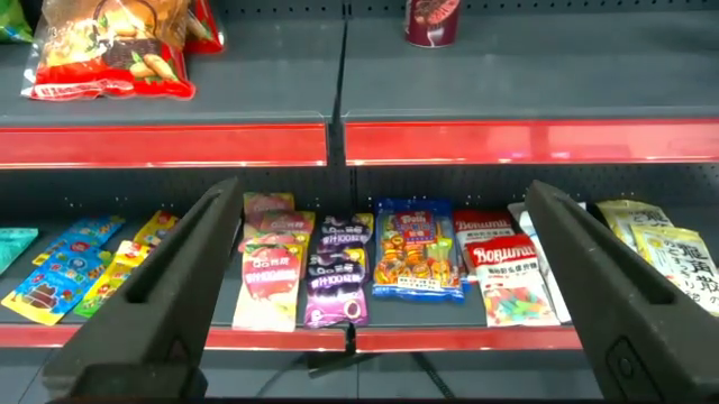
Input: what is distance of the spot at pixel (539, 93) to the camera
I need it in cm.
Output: About 35.7 cm.
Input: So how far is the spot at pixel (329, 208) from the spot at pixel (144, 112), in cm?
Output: About 48.0 cm.
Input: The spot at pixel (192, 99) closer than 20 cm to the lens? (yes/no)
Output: No.
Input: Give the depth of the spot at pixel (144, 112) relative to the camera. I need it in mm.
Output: About 357 mm.
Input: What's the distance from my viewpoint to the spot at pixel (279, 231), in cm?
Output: About 71.8 cm.
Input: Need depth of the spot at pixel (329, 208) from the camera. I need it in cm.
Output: About 80.4 cm.
